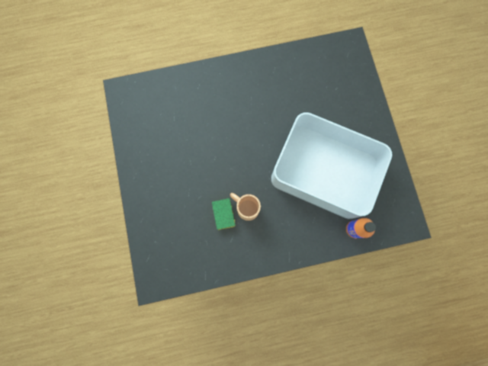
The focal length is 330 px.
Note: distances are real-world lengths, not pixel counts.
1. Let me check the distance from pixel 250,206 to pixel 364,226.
36.0 cm
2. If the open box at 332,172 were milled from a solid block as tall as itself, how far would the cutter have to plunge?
11.3 cm
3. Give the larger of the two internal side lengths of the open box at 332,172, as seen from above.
30.6 cm
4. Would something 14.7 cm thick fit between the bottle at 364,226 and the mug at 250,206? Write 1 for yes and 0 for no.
1
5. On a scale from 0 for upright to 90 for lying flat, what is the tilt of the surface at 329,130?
0 degrees
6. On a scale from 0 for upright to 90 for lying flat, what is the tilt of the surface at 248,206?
90 degrees
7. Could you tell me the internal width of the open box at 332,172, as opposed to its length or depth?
23.1 cm
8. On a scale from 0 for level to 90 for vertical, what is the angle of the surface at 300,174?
0 degrees
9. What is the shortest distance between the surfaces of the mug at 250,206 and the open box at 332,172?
8.4 cm
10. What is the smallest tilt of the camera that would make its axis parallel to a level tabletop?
79 degrees
